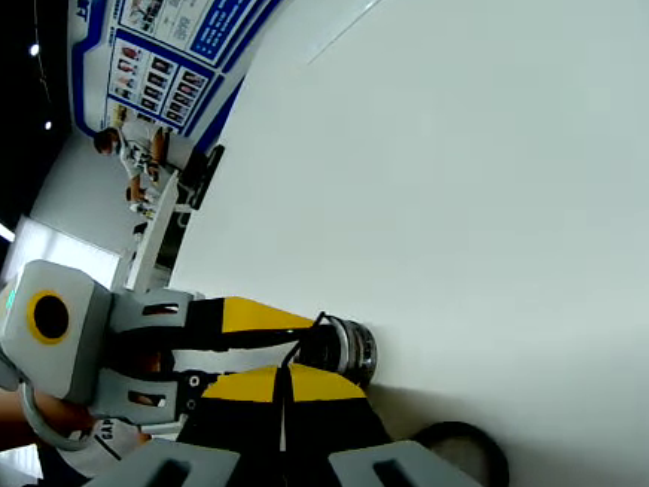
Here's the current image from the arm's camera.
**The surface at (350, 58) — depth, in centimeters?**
Roughly 28.4 centimeters.

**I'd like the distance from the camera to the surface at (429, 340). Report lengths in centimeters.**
The camera is 12.3 centimeters from the surface at (429, 340).

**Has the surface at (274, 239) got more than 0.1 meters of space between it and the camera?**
yes

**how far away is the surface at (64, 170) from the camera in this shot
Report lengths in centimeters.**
Looks like 334.5 centimeters.

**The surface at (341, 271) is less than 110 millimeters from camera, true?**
no

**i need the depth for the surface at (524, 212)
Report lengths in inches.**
4.2 inches from the camera.

